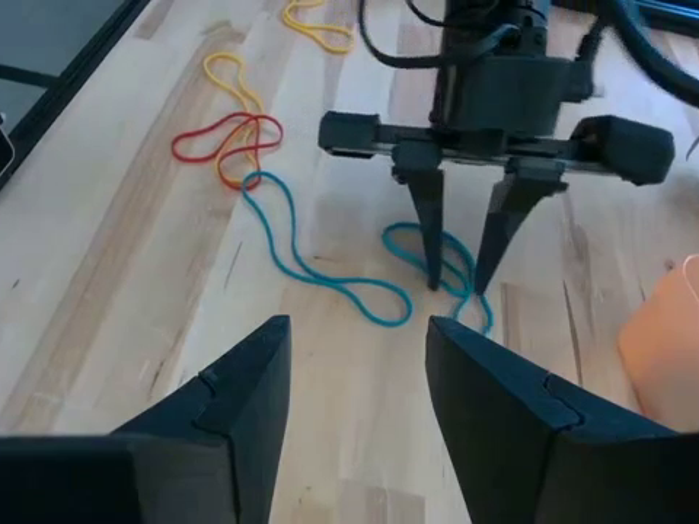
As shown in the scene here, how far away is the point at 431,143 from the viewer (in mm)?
266

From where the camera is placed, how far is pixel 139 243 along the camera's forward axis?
10.77 inches

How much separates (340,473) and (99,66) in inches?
13.46

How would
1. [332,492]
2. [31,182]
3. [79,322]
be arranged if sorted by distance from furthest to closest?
[31,182] > [79,322] > [332,492]

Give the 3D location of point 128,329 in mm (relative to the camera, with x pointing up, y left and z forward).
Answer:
(-36, 116, 243)

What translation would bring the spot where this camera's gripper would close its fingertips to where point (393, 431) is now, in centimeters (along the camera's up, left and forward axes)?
(-6.7, -1.8, 13.1)

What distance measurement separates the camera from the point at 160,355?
239mm

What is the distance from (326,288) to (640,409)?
190 mm

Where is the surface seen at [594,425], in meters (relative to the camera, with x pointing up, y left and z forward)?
(-0.021, -0.032, 0.063)

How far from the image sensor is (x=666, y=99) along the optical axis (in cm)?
47.5

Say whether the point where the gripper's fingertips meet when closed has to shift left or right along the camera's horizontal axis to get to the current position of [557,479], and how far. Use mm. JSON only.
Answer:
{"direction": "right", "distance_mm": 22}

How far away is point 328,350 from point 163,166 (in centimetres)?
16.6

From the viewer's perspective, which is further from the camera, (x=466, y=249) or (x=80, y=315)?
(x=466, y=249)

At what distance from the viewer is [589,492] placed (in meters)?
0.056

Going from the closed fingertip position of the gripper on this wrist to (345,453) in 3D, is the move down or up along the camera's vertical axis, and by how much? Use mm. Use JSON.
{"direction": "down", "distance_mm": 75}

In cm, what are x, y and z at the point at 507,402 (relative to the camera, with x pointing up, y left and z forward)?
(-2.1, -2.4, 7.3)

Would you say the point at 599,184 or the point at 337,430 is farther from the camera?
the point at 599,184

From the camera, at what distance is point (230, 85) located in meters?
0.371

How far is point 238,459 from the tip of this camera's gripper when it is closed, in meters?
0.053

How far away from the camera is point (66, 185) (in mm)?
286

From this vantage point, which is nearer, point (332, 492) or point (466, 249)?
point (332, 492)

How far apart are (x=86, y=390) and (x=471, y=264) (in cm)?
23.3

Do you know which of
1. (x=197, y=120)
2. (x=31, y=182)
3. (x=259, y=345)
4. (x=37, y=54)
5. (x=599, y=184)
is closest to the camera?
(x=259, y=345)

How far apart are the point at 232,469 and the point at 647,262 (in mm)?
364

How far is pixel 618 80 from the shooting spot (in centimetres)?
48.0

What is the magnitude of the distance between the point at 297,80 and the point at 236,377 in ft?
1.175

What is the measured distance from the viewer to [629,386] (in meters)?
0.283
